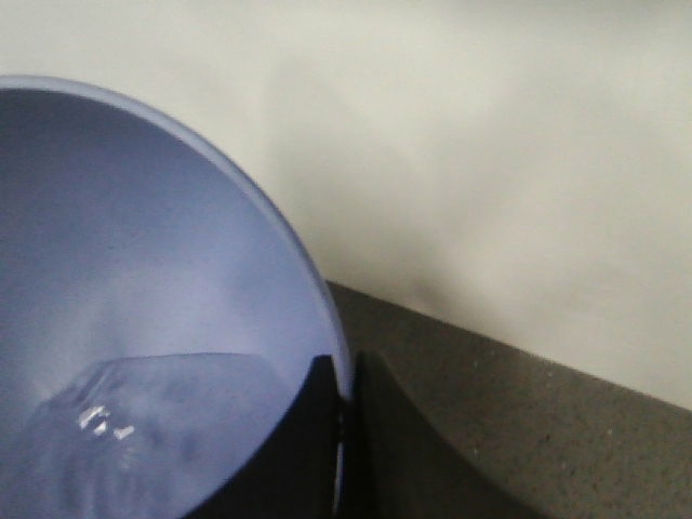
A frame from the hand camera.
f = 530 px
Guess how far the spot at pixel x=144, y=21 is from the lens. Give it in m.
The spot at pixel x=144, y=21 sits 0.336 meters from the camera.
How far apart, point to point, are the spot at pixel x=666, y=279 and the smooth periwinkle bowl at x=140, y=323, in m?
A string stretched from the spot at pixel x=666, y=279 to the smooth periwinkle bowl at x=140, y=323 would measure 0.287 meters.
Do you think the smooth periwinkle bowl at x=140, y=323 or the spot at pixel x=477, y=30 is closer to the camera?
Between the smooth periwinkle bowl at x=140, y=323 and the spot at pixel x=477, y=30, the one that comes first in depth is the smooth periwinkle bowl at x=140, y=323.
